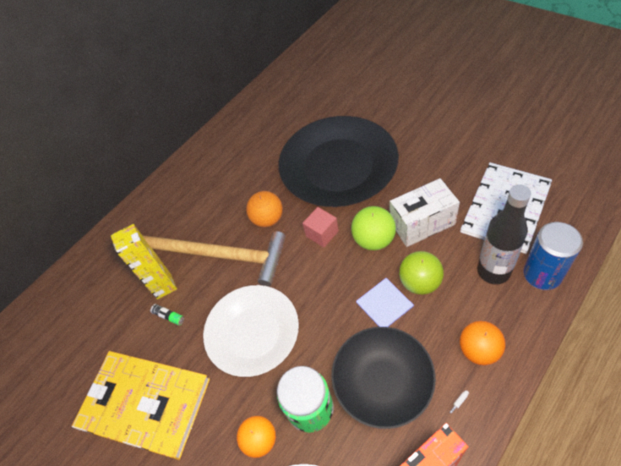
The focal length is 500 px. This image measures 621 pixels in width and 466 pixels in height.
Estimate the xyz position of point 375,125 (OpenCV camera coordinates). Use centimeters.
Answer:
(14.7, -24.2, 113.3)

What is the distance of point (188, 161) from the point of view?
118.2cm

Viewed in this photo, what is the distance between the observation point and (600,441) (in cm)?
145.4

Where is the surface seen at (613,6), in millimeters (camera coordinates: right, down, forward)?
(727, -543, 1205)

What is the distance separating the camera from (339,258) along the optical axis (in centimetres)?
98.1

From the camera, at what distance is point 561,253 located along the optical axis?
2.594 feet

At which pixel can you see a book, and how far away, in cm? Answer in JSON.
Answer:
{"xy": [143, 404], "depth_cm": 85.2}

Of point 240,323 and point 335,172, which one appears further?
point 335,172

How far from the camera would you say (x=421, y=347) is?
824mm

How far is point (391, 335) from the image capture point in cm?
85.3

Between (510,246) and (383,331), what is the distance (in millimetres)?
248

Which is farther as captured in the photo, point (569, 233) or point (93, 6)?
point (93, 6)

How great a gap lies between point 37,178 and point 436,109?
856 mm

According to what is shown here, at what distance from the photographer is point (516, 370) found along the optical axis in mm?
820

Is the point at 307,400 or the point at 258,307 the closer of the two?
the point at 307,400

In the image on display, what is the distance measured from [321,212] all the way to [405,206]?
0.165 meters

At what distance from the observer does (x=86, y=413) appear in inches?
33.72

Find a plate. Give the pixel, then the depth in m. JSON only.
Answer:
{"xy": [338, 161], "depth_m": 1.114}

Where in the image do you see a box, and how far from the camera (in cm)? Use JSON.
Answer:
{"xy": [143, 261], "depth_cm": 88.6}

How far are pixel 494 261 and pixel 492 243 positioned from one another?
47 mm

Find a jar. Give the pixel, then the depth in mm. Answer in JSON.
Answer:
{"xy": [305, 399], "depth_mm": 734}
